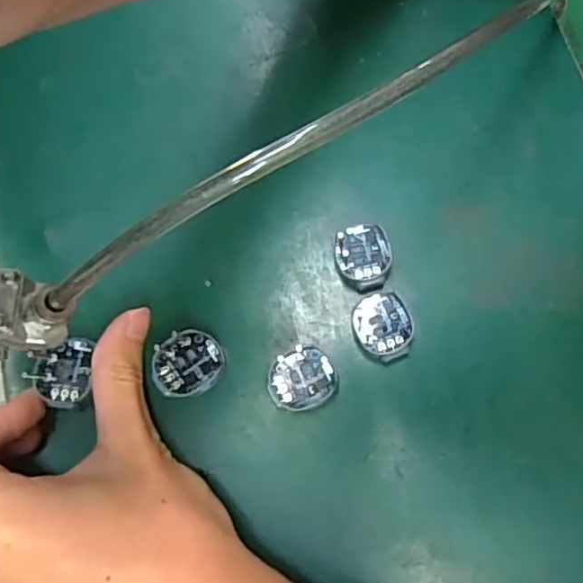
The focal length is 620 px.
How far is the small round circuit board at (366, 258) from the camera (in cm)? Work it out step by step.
Edges: (362, 224), (362, 293)
Actual span ≈ 3.1 cm
Apparent span = 293 - 224 = 69 px
Depth = focal length · actual span / apparent span = 620 · 3.1 / 69 = 27.9 cm
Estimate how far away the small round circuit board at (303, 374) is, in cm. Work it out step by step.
Edges: (268, 379), (338, 379)
Actual span ≈ 3.0 cm
Apparent span = 338 - 268 = 70 px
Depth = focal length · actual span / apparent span = 620 · 3.0 / 70 = 26.6 cm
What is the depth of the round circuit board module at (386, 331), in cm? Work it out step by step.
Edges: (382, 292), (382, 363)
Actual span ≈ 3.1 cm
Apparent span = 363 - 292 = 71 px
Depth = focal length · actual span / apparent span = 620 · 3.1 / 71 = 27.1 cm
